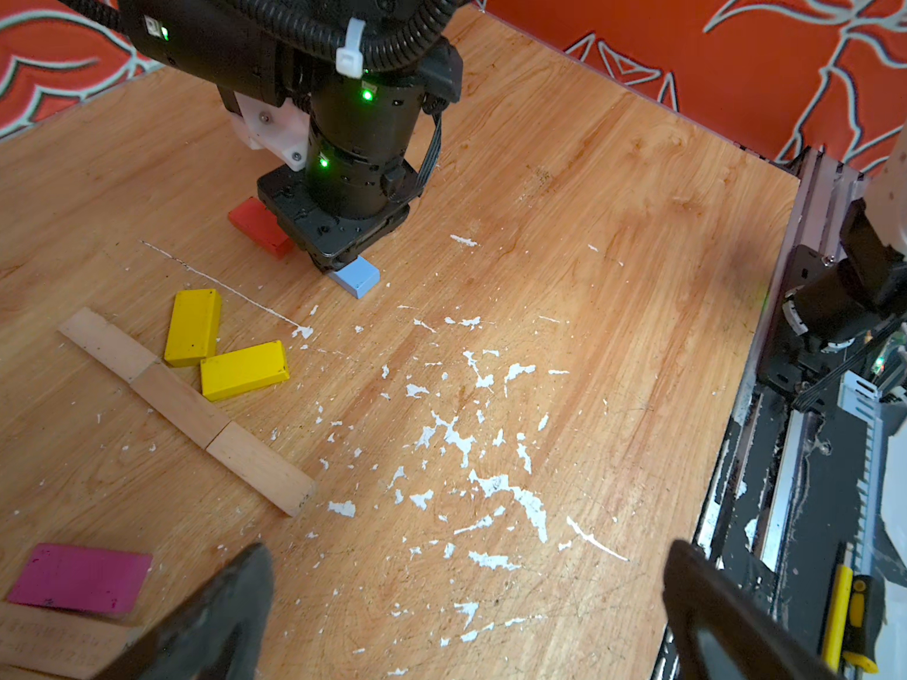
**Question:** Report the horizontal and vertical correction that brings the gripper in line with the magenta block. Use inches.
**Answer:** 9.0 inches left / 5.3 inches down

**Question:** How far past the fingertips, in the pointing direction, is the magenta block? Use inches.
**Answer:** 3.3 inches

